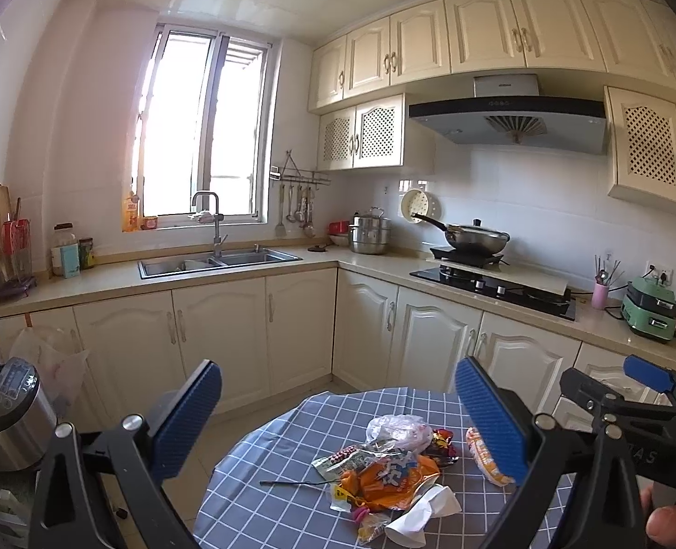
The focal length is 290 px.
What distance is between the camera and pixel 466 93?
3.778 feet

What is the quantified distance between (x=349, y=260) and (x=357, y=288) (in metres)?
0.173

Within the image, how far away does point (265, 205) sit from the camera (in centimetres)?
182.0

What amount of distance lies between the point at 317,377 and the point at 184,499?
1.042 metres

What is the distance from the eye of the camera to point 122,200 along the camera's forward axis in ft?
3.904

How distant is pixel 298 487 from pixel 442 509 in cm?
19.8

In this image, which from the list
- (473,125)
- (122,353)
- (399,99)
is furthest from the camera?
(399,99)

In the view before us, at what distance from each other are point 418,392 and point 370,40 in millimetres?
1848

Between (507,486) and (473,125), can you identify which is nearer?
(507,486)

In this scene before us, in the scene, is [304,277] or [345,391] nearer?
[304,277]

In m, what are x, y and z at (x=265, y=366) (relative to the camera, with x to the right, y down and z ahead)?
(-0.363, 0.456, 1.341)

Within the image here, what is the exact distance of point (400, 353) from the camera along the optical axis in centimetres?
129.0

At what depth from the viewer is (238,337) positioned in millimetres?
1214

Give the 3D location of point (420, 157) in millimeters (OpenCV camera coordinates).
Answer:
(491, -698, 1554)

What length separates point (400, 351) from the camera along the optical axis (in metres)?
1.289

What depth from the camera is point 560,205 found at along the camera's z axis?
109.6 cm

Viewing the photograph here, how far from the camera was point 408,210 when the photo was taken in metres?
1.801

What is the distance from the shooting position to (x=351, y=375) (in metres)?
1.568

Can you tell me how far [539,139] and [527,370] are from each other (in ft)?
3.673

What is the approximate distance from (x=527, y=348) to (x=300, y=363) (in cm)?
113.1

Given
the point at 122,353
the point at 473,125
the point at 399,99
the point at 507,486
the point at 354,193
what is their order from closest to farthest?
the point at 507,486 < the point at 122,353 < the point at 473,125 < the point at 399,99 < the point at 354,193

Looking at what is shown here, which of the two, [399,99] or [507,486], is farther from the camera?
[399,99]

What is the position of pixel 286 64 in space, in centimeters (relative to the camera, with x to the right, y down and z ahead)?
(-36.5, -150.6, 161.5)
